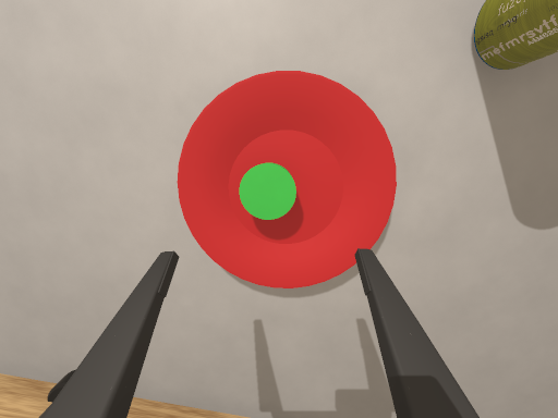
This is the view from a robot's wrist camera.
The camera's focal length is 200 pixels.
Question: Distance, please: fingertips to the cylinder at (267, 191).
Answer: 3.0 inches

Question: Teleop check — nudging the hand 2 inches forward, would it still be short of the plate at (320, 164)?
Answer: yes

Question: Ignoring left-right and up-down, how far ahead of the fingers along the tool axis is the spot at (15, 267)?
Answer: 1.8 inches

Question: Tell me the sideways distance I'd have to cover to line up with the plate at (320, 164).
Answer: right 1.9 inches

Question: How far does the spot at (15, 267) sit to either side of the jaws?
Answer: left 11.9 inches

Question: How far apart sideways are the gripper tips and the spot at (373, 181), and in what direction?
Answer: right 3.8 inches

